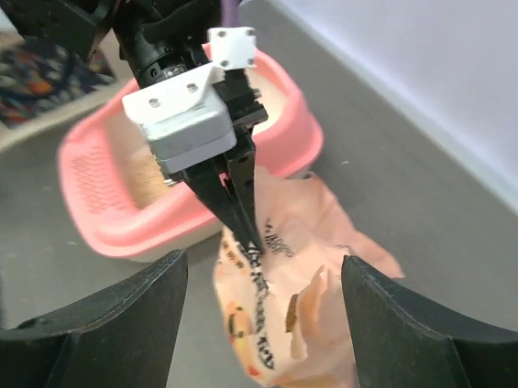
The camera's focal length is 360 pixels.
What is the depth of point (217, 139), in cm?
18.3
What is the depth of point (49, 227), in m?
0.572
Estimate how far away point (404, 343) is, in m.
0.082
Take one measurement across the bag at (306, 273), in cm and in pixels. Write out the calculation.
Real size ≈ 18.6 cm
Endpoints: (272, 385), (331, 192)
Apparent size = sqrt((331 - 272)^2 + (385 - 192)^2) = 202 px
